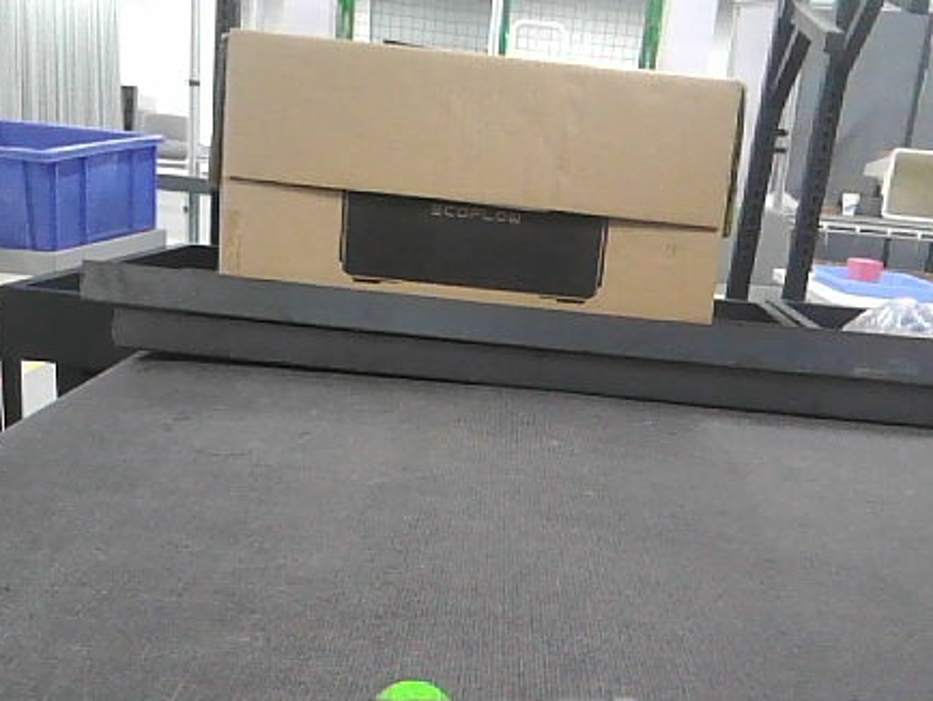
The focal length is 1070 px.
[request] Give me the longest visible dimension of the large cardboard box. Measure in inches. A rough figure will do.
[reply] The real-world length of the large cardboard box comes to approximately 18 in.
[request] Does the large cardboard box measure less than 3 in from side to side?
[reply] no
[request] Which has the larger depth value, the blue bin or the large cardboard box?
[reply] Of the blue bin and the large cardboard box, the one sitting further away is the blue bin.
